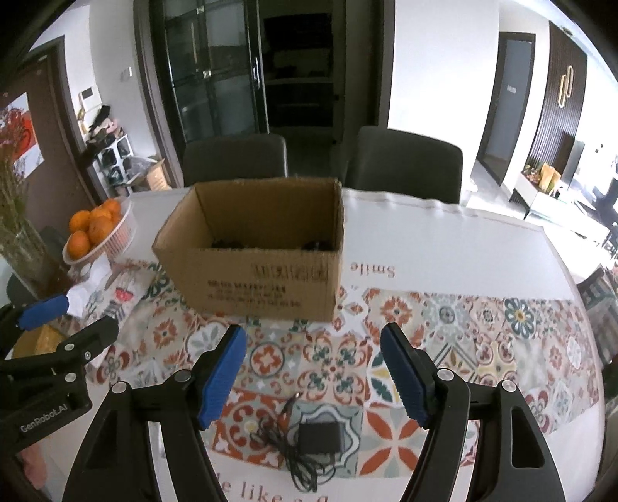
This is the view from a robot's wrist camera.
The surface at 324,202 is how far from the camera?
350mm
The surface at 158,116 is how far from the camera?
1177mm
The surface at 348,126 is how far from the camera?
1366mm
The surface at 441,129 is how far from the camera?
1062mm
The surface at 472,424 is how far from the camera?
224mm
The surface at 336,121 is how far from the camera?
1374mm
